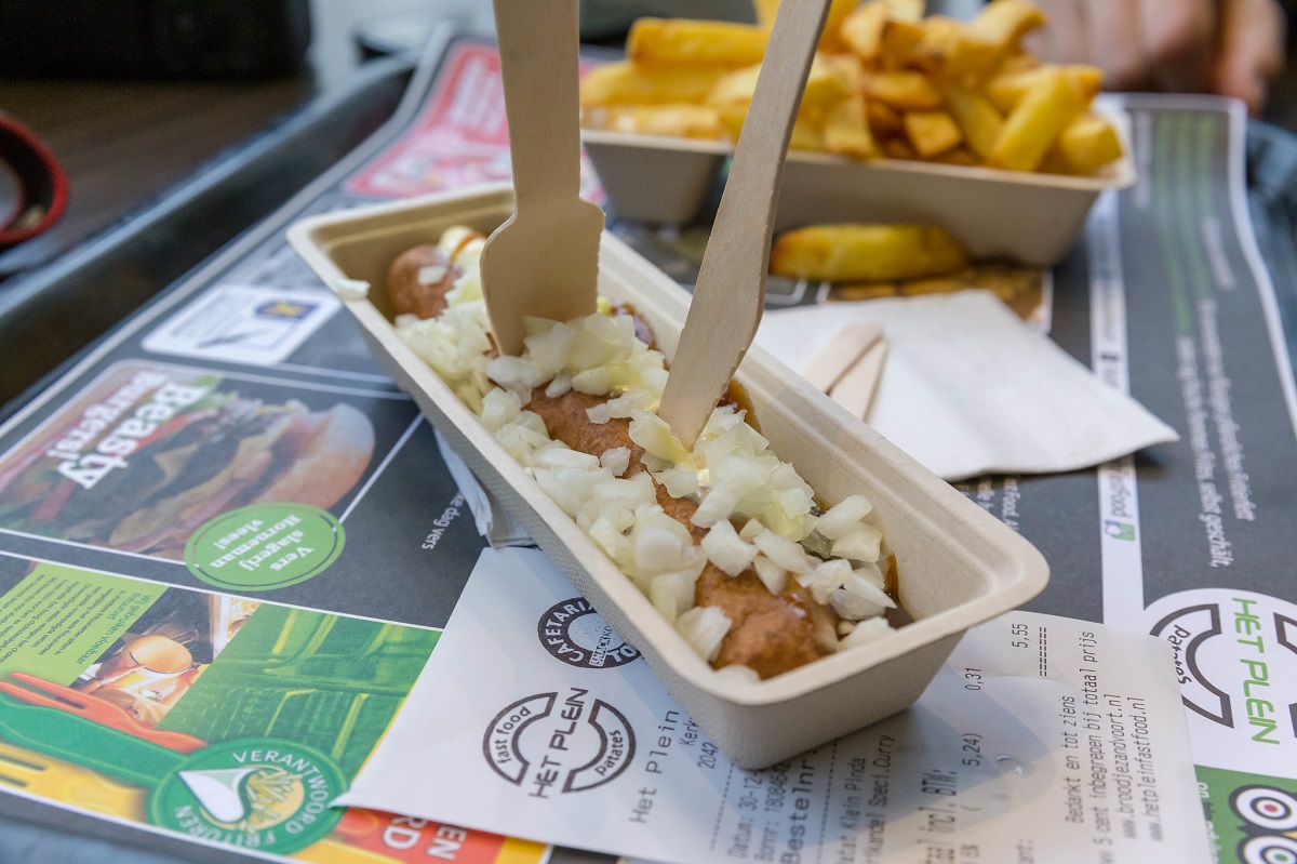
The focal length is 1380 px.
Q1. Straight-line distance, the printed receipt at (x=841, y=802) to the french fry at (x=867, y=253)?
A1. about 218mm

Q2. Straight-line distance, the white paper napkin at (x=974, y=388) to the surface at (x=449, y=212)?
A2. about 158mm

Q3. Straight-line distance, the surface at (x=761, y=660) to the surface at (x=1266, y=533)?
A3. about 148mm

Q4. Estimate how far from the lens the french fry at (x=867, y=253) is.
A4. about 429mm

